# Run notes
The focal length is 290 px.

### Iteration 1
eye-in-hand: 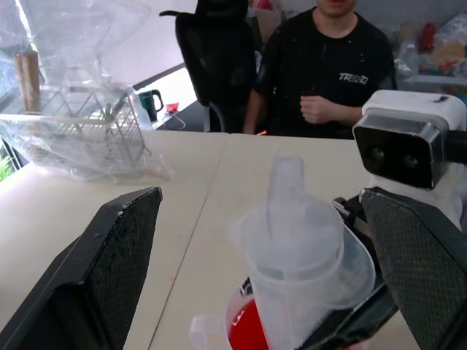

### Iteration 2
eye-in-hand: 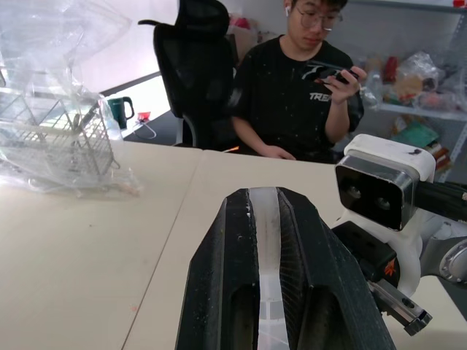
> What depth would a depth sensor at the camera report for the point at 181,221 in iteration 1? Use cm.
42.5cm
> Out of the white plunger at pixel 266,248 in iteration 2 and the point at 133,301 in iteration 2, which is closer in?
The white plunger at pixel 266,248 in iteration 2
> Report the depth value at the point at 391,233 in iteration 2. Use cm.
17.4cm
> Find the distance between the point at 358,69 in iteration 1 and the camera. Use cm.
93.1cm
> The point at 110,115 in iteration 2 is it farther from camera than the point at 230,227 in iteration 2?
Yes
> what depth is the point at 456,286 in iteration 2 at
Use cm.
23.8cm
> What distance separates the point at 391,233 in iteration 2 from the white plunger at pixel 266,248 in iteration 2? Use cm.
12.3cm
